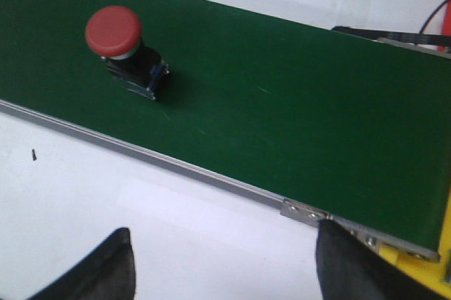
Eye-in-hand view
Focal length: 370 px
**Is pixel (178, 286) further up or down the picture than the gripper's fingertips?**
Down.

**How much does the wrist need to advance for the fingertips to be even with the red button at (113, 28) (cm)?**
15.0 centimetres.

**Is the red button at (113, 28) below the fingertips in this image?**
No.

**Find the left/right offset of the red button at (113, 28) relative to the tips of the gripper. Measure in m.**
Left 0.073 metres.

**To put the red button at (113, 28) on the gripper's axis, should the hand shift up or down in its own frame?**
Up.

